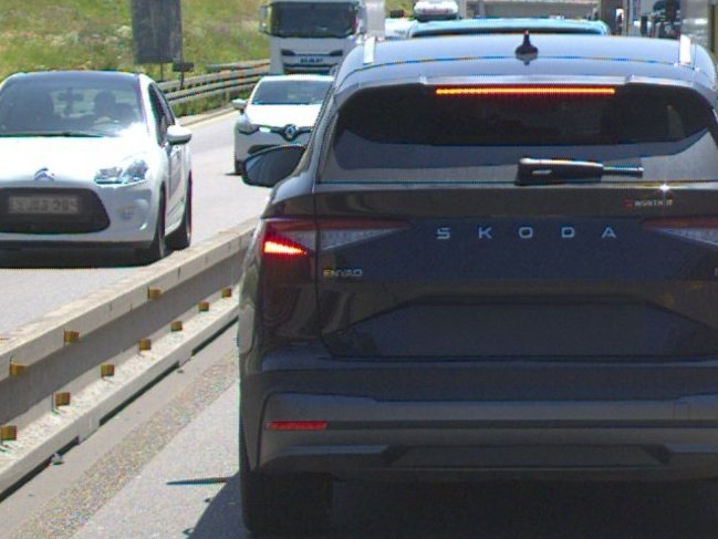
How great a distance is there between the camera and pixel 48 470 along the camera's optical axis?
1357cm

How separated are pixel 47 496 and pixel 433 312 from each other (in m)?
2.92

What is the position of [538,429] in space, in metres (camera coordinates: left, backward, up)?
(-0.52, -10.95, -0.46)

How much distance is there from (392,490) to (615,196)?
3.79ft

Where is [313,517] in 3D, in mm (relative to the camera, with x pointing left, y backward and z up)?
(139, -11657, -752)

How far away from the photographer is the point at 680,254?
11.0 meters

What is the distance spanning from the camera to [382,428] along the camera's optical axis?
434 inches

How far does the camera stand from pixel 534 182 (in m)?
11.0

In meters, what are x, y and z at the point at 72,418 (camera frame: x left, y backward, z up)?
(1.11, -14.86, -0.57)

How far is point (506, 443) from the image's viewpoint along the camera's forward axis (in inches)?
431

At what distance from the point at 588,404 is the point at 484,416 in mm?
307

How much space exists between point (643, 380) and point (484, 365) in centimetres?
46

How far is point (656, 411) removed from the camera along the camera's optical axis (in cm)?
1091

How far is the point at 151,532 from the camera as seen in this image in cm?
1240

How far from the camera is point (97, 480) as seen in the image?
13987 millimetres

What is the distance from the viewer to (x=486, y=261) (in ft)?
36.2

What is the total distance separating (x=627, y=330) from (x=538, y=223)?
1.35 ft
